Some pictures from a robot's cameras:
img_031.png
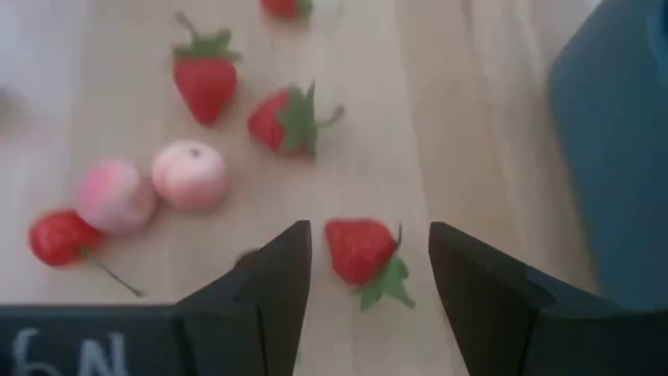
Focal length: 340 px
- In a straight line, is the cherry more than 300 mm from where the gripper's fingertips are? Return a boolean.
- false
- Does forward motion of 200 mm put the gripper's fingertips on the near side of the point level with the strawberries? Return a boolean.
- false
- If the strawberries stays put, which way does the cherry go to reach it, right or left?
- right
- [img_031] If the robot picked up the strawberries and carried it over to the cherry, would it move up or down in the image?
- down
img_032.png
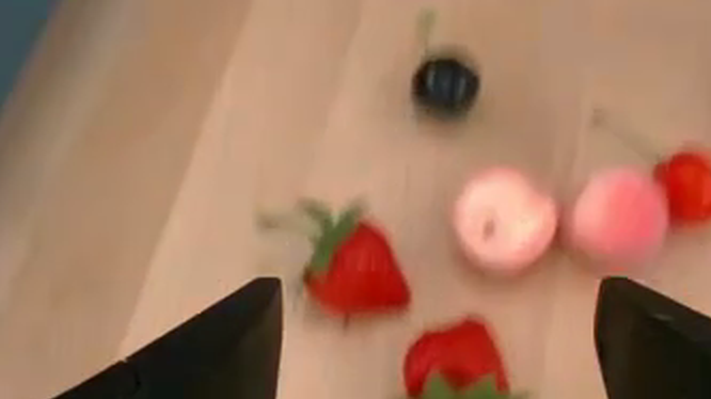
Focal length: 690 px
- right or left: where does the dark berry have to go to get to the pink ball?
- right
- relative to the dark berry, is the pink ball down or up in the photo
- down
